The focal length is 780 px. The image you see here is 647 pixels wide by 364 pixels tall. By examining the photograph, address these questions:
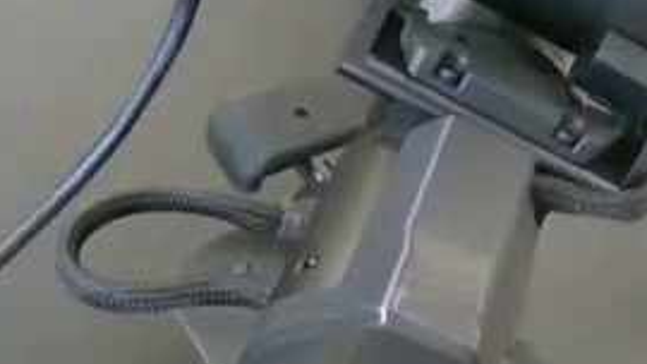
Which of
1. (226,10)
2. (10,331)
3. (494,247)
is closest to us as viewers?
(494,247)

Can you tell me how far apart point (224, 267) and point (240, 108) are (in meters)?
0.08

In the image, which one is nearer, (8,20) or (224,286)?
(224,286)

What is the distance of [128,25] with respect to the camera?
0.52m

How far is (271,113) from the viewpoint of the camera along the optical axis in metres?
0.32

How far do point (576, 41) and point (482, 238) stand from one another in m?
0.05

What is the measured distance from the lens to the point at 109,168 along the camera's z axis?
0.45 meters

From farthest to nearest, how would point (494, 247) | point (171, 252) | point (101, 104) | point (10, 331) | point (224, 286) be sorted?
point (101, 104)
point (171, 252)
point (10, 331)
point (224, 286)
point (494, 247)

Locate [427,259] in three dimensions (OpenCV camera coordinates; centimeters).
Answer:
(2.1, 1.5, 15.1)

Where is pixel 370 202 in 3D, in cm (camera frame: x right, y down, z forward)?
(1.1, 0.4, 16.9)

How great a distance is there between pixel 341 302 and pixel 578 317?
36.4 centimetres

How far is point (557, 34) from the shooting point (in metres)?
0.17

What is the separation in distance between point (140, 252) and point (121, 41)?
0.15 metres

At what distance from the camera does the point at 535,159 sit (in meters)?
0.17

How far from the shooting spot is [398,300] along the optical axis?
14.5cm

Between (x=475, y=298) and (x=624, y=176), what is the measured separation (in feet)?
0.17

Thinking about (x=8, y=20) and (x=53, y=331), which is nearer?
(x=53, y=331)

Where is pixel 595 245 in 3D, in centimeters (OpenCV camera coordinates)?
(18.8, 4.3, 51.3)

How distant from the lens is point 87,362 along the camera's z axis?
15.08 inches

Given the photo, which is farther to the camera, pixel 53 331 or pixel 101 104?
pixel 101 104

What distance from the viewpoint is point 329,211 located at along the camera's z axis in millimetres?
178

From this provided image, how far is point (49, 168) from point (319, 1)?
0.764ft

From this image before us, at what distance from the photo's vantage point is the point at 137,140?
46.5 cm
